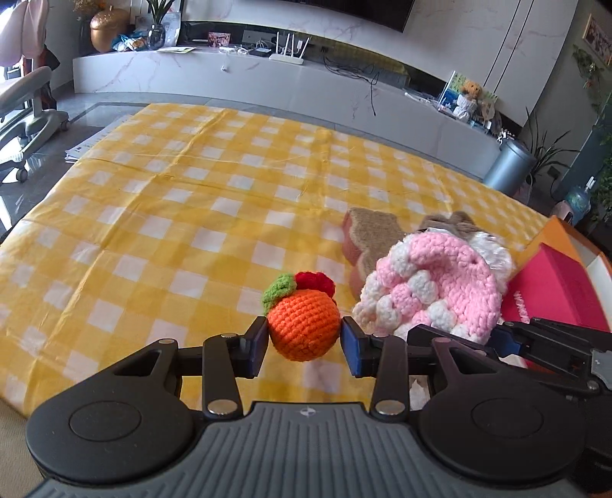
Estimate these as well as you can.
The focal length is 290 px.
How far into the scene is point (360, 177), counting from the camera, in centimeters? 41.9cm.
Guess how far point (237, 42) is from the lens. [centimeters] 141.8cm.
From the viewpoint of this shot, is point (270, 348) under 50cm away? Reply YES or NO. YES.
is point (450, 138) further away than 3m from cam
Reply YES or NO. NO.
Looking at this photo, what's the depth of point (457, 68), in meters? 1.371m.
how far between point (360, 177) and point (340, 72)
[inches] 53.2in.
